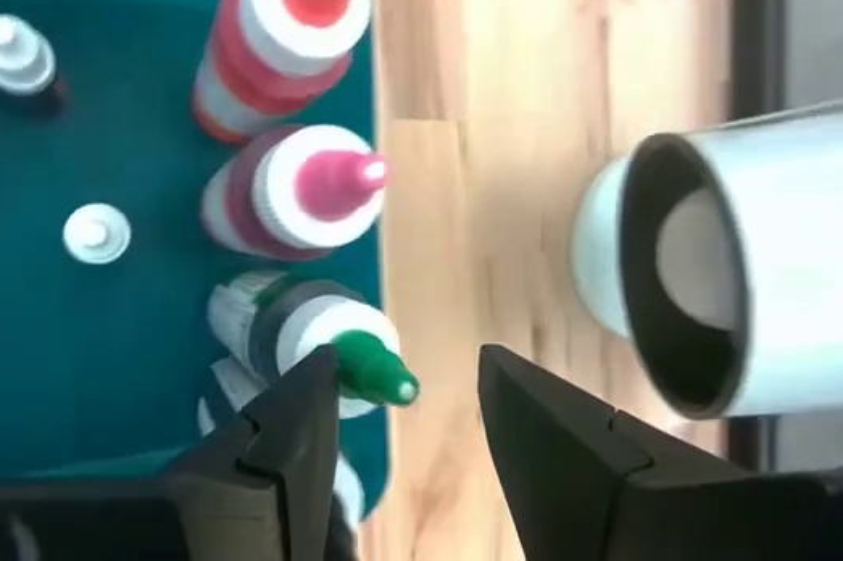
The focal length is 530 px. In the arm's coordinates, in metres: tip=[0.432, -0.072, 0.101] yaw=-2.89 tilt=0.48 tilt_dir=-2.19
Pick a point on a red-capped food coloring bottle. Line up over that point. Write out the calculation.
Red-capped food coloring bottle: at (290, 205)
Spot straight below the gripper: (410, 362)
Error right in the picture ≈ -0.021 m
Error up in the picture ≈ 0.033 m
Picture right, in the arm's axes = (cos(yaw), sin(yaw)) = (cos(-2.89), sin(-2.89)) = (-0.969, -0.249)
Picture up, in the arm's axes = (-sin(yaw), cos(yaw)) = (0.249, -0.969)
Move = error right × picture right + error up × picture up = -0.021 × (-0.969, -0.249) + 0.033 × (0.249, -0.969) = (0.029, -0.027) m
Target = tip + move = (0.432, -0.072) + (0.029, -0.027) = (0.461, -0.099) m
Distance to move = √(0.029² + (-0.027)²) = 0.040 m
Lined up to begin with (within 0.02 m)? 0.040 ≥ 0.02, so no
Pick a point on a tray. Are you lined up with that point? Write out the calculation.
Tray: at (29, 357)
Spot straight below the gripper: (410, 362)
Error right in the picture ≈ -0.092 m
Error up in the picture ≈ -0.016 m
Picture right, in the arm's axes = (cos(yaw), sin(yaw)) = (cos(-2.89), sin(-2.89)) = (-0.969, -0.249)
Picture up, in the arm's axes = (-sin(yaw), cos(yaw)) = (0.249, -0.969)
Move = error right × picture right + error up × picture up = -0.092 × (-0.969, -0.249) + (-0.016) × (0.249, -0.969) = (0.085, 0.038) m
Target = tip + move = (0.432, -0.072) + (0.085, 0.038) = (0.517, -0.034) m
Distance to move = √(0.085² + 0.038²) = 0.093 m
Lined up (within 0.02 m)? 0.093 ≥ 0.02, so no
